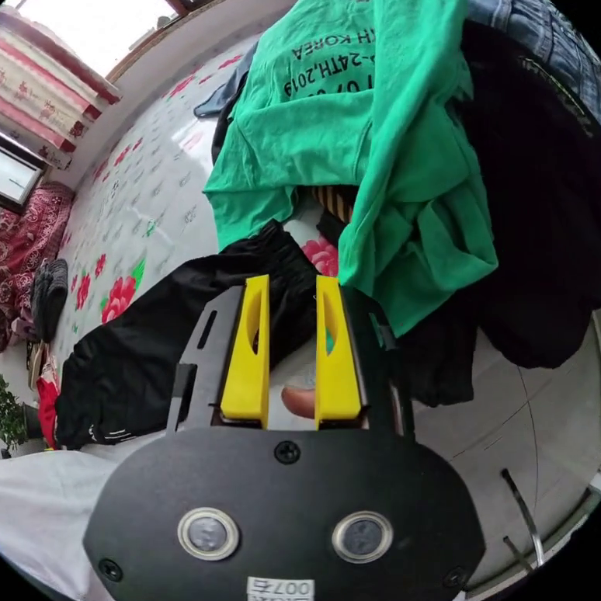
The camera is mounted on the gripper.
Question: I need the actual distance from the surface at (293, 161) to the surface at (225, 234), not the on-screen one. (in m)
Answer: 0.179 m

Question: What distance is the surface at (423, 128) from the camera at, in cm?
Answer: 10.2 cm.

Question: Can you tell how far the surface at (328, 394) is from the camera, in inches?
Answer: It's about 2.7 in away.

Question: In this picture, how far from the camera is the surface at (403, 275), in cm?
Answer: I'd say 19.2 cm.

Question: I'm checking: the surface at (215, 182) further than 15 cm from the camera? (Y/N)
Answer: Y.

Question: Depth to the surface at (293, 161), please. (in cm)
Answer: Roughly 24.4 cm from the viewpoint.

